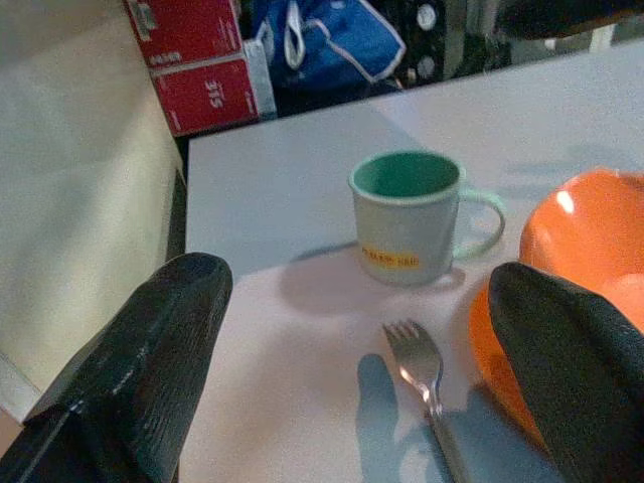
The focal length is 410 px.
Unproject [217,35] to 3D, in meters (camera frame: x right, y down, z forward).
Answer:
(-0.173, -0.331, 0.653)

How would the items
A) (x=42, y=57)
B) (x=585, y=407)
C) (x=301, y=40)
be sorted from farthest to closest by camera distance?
1. (x=301, y=40)
2. (x=42, y=57)
3. (x=585, y=407)

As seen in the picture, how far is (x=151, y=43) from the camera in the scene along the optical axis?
635 mm

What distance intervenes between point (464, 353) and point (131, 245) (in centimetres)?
28.2

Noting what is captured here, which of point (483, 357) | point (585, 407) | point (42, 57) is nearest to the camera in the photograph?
point (585, 407)

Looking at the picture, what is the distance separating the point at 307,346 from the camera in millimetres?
277

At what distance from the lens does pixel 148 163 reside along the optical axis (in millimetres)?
500

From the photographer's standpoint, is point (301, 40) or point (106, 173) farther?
point (301, 40)

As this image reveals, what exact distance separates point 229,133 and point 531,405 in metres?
0.64

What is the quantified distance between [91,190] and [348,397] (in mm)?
236

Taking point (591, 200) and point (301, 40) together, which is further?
point (301, 40)

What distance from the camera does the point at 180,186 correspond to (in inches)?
25.43

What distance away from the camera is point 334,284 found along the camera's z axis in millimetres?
325

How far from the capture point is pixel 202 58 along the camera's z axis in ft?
2.18

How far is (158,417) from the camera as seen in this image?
6.5cm

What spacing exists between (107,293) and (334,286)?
16.3cm

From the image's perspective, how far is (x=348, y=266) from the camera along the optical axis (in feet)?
1.12

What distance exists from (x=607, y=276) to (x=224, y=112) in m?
0.63

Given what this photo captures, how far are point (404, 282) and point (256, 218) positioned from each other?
7.32 inches

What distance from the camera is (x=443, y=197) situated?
0.886 feet

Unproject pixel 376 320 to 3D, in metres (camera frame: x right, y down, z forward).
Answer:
(0.036, 0.056, 0.287)

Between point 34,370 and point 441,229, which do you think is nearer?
point 34,370

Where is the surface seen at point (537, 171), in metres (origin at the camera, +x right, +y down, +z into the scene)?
(0.218, -0.072, 0.419)
